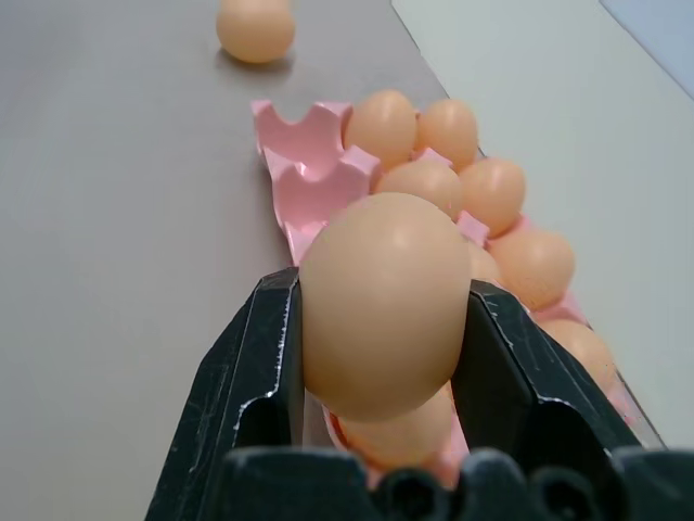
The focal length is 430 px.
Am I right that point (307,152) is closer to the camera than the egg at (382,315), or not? No
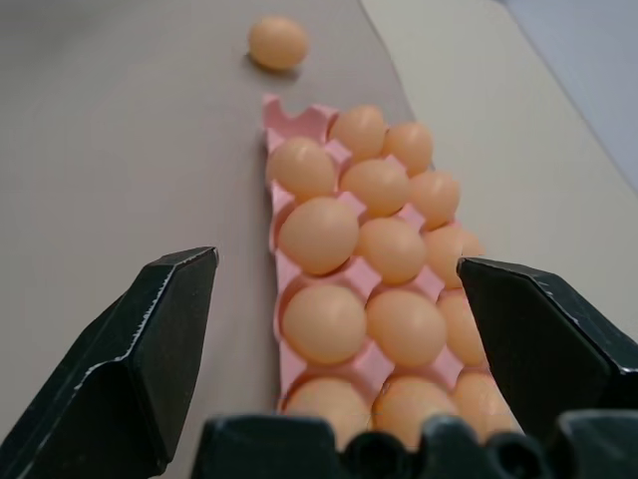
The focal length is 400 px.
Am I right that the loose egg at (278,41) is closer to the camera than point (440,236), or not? No
